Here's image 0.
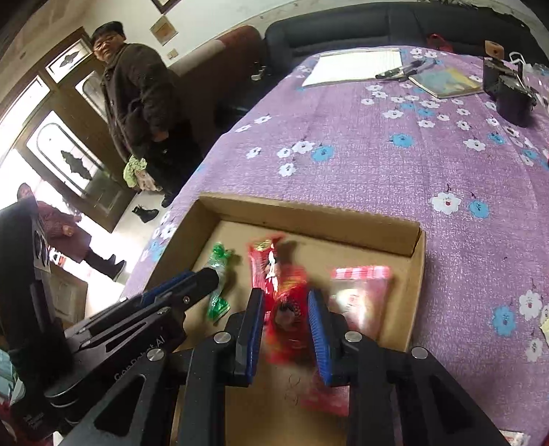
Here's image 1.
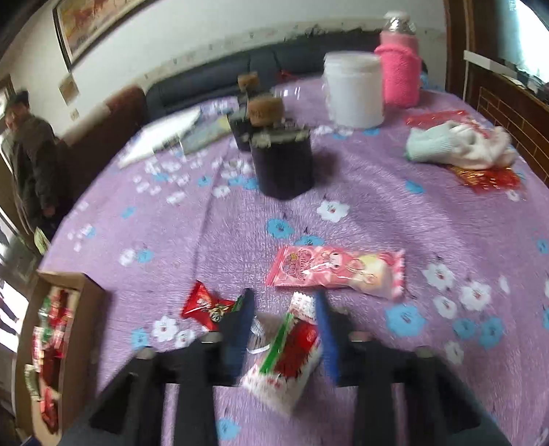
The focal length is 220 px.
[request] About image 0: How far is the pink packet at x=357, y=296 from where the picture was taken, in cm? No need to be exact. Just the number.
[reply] 12
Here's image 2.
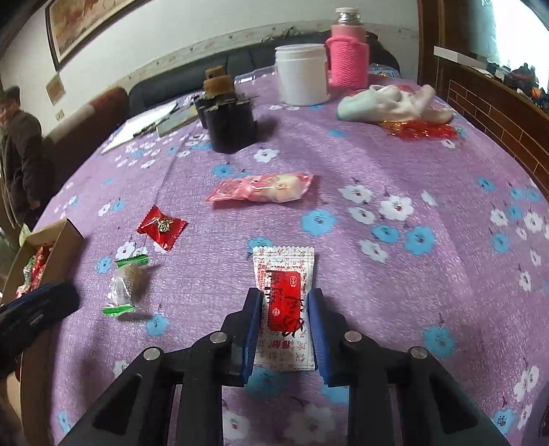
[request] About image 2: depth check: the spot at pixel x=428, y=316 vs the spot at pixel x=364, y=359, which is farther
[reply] spot at pixel x=428, y=316
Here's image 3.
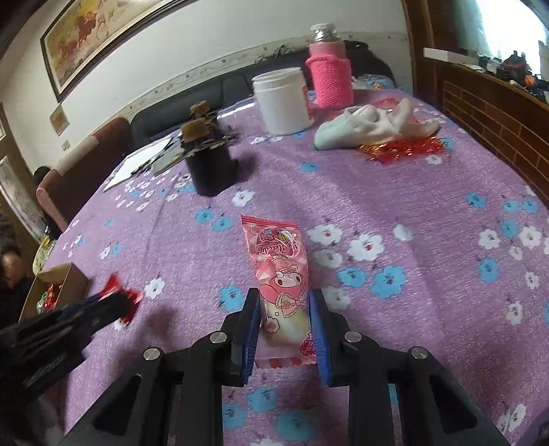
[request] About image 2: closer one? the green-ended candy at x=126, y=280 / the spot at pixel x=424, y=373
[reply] spot at pixel x=424, y=373
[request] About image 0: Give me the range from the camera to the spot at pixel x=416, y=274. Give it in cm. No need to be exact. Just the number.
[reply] 10
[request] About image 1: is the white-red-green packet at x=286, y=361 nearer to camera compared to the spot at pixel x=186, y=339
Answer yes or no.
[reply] yes
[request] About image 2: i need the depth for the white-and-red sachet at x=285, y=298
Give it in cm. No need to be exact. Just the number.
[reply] 12
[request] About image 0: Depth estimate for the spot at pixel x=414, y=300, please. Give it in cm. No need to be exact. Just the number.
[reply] 9
